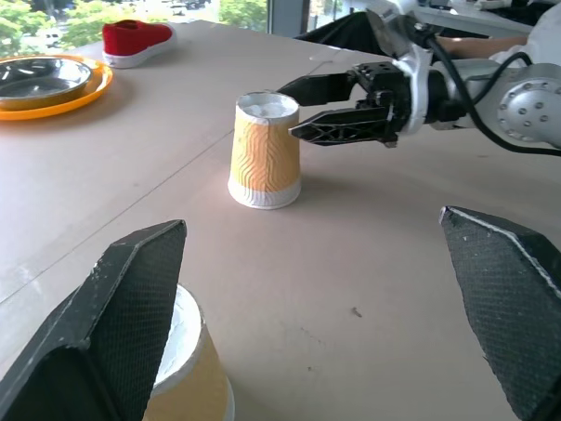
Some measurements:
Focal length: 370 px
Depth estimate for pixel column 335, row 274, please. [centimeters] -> 28.1
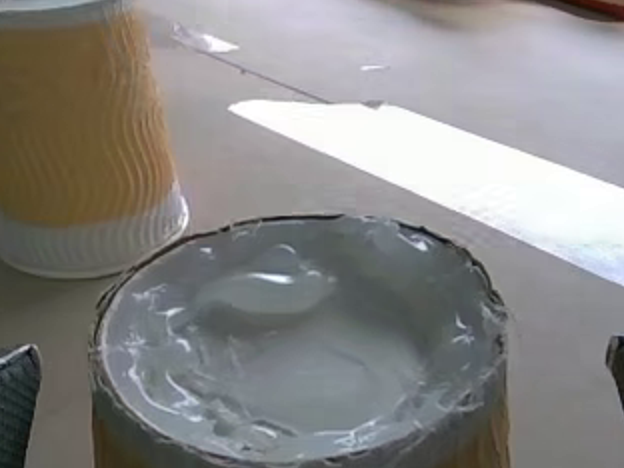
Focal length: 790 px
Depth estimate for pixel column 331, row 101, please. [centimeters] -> 38.8
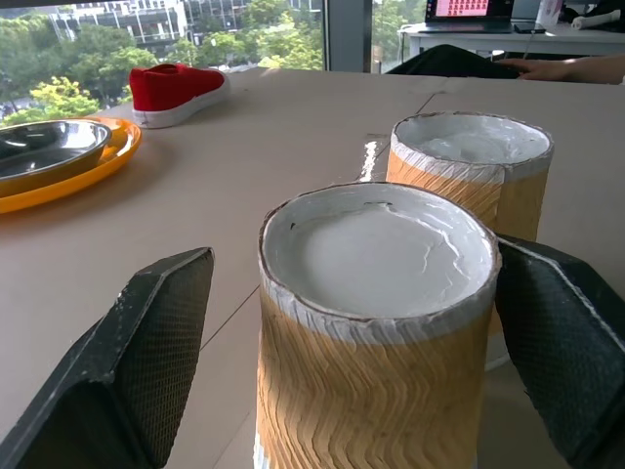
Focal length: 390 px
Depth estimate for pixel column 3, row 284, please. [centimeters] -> 21.5
